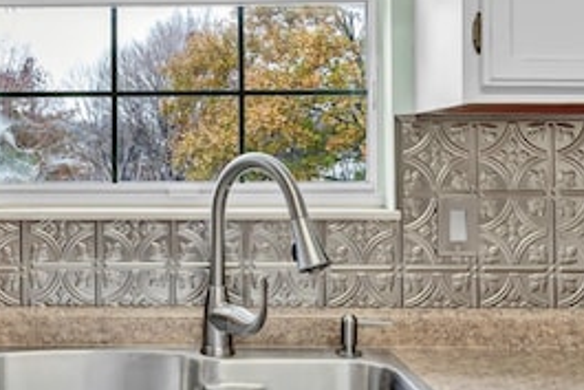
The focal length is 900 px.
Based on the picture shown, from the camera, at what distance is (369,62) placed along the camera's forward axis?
78.8 inches

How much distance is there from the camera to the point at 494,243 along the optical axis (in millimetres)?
1935

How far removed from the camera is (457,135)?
1.93 m

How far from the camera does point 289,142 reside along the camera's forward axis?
1994 millimetres

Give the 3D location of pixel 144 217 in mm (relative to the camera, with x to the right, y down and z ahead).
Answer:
(-305, 46, 1843)

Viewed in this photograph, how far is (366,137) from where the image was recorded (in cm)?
201

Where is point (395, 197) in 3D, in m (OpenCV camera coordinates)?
(0.21, 0.00, 1.93)

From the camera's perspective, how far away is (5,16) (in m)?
1.92

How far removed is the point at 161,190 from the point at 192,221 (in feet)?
0.37

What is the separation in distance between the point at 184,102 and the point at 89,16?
29 cm

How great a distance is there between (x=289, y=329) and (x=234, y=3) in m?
0.71

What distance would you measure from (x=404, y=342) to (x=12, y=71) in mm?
1010

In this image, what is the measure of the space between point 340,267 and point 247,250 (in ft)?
0.64

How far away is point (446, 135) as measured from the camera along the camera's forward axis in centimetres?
193

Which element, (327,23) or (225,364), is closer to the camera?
(225,364)

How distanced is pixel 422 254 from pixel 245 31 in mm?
607

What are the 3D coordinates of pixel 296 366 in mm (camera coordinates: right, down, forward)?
(4, 317, 1695)

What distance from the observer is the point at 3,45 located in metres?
1.92

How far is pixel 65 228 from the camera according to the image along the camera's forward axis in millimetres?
1834
